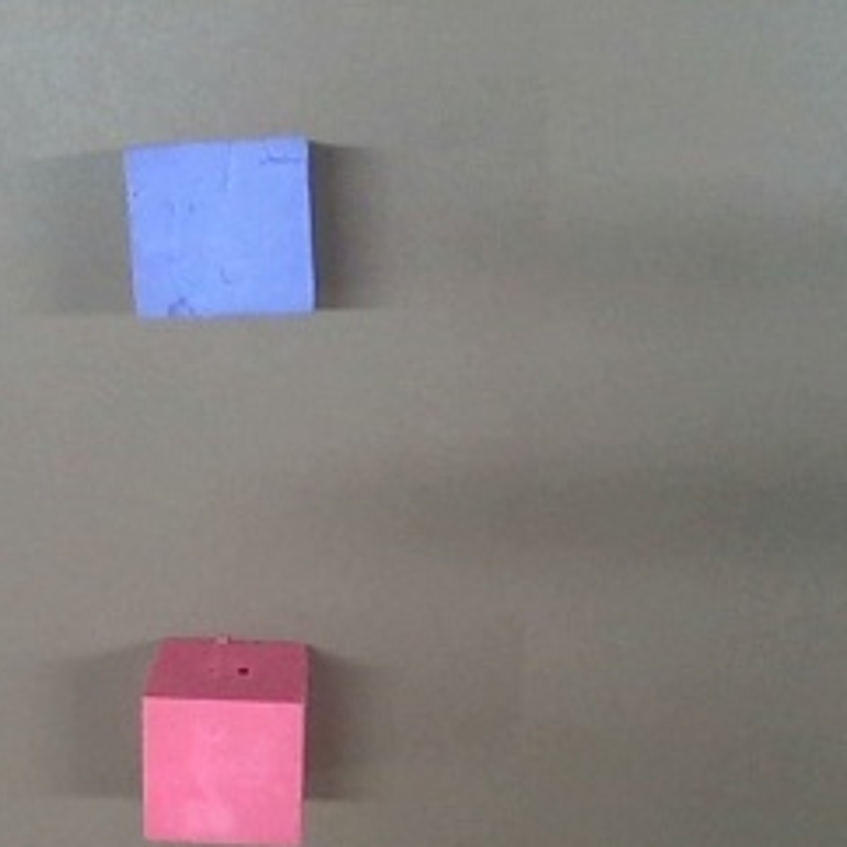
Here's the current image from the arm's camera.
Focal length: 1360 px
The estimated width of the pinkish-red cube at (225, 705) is 6 cm.
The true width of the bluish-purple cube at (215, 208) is 6 cm.
